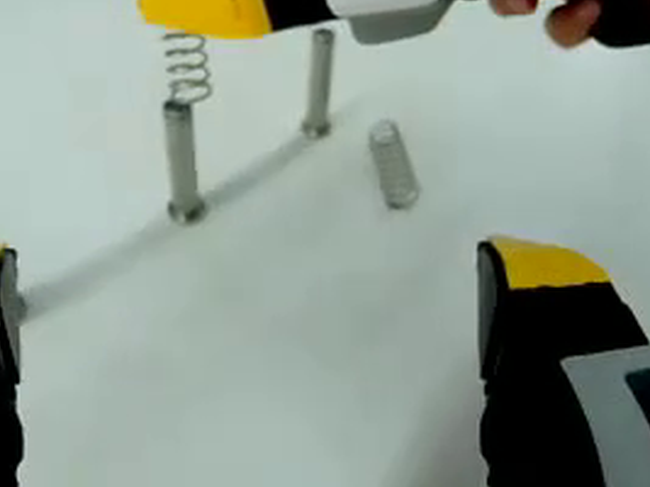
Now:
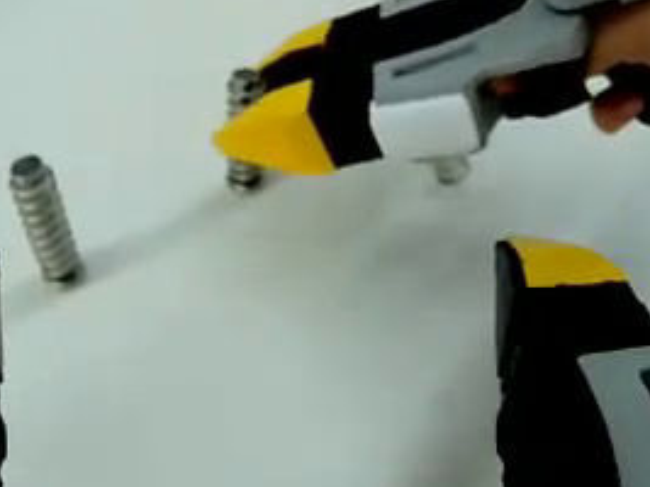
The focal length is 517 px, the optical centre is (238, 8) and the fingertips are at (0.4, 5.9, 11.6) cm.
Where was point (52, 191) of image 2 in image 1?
out of view
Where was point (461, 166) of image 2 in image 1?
[409, 190]
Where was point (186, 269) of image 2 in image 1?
[140, 298]
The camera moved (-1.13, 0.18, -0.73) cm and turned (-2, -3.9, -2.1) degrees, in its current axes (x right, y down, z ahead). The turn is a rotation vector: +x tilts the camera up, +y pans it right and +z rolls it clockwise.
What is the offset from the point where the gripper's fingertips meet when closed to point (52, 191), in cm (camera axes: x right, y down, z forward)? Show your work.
Same point in image 1: out of view, so can't triangulate
Estimated depth ~ 15.3 cm
Right of the camera ~ -6.1 cm
Down from the camera ~ 5.9 cm
Offset = (right, down, depth) - fingertips = (-6.1, 5.9, 15.3) - (0.4, 5.9, 11.6) = (-6.5, 0.0, 3.7) cm
Would the fingertips close on that exact spot? no
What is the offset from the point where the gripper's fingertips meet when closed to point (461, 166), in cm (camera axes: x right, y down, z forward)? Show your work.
Same point in image 1: (409, 190)
Lens distortion: too large to triangulate
Estimated depth ~ 22.0 cm
Right of the camera ~ 10.5 cm
Down from the camera ~ 7.5 cm
Offset = (right, down, depth) - fingertips = (10.5, 7.5, 22.0) - (0.4, 5.9, 11.6) = (10.1, 1.6, 10.4) cm
Would the fingertips close on that exact spot? no
